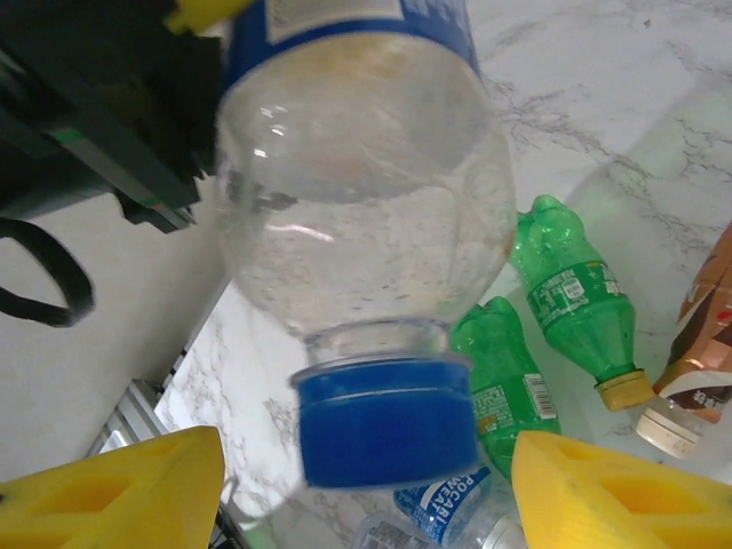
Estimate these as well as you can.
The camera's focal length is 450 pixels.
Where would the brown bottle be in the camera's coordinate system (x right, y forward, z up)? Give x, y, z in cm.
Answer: [19.7, 26.8, -6.6]
